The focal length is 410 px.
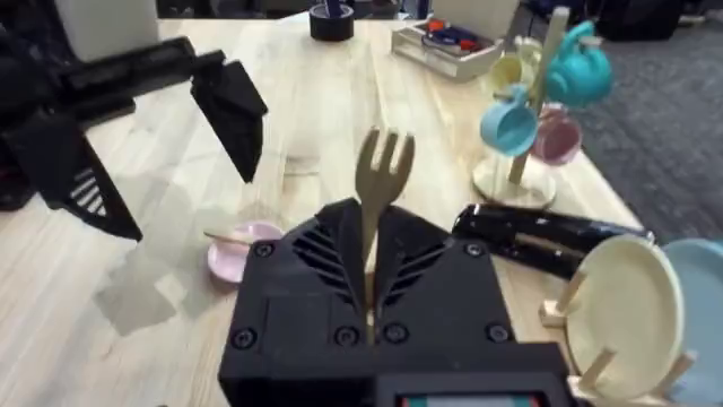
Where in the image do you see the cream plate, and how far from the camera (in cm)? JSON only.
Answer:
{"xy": [627, 300], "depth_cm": 29.3}

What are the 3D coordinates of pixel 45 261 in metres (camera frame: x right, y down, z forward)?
(-0.319, 0.064, 0.410)

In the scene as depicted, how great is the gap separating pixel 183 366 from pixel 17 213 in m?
0.301

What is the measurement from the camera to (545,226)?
1.276 ft

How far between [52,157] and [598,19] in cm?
345.3

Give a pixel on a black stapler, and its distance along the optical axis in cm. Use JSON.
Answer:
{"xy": [547, 240], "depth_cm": 39.3}

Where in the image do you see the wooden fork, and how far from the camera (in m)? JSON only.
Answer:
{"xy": [376, 193], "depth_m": 0.188}

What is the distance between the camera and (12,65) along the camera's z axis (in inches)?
9.54

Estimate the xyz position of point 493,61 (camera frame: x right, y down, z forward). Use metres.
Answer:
(0.228, -0.245, 0.743)

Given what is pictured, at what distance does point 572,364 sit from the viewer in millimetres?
336

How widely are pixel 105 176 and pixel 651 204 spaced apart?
74.58 inches

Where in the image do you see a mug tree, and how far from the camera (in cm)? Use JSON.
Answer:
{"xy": [531, 107], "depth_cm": 43.0}

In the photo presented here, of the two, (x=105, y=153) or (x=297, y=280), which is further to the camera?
(x=105, y=153)

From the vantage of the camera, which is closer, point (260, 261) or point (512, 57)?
point (260, 261)

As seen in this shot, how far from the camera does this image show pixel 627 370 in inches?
10.82

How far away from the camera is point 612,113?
2.170 meters

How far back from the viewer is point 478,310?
11.8cm

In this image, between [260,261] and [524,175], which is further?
[524,175]

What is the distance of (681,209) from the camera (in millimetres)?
1622

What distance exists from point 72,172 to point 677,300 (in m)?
0.398

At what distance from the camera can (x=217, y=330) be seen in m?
0.356
